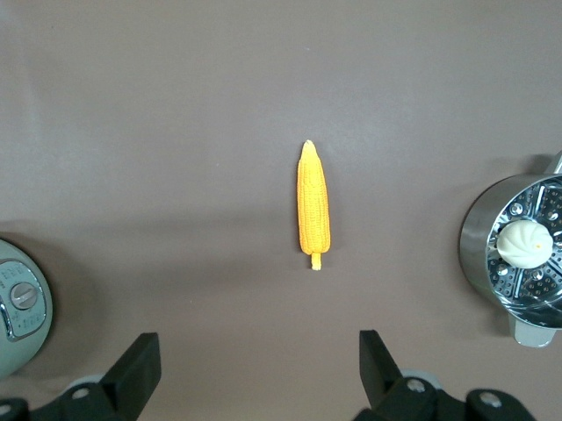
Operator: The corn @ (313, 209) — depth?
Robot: About 52.9 cm.
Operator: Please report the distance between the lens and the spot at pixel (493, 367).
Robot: About 60.1 cm.
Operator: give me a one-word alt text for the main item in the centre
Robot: corn
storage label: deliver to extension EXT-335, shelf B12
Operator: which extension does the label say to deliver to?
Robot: it says to deliver to extension EXT-335.
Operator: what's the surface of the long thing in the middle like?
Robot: it's covered in rows of small bumpy kernels.
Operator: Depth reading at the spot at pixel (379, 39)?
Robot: About 53.1 cm.
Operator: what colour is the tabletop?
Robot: a plain greyish beige
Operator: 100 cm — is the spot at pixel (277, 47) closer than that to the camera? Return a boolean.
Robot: True
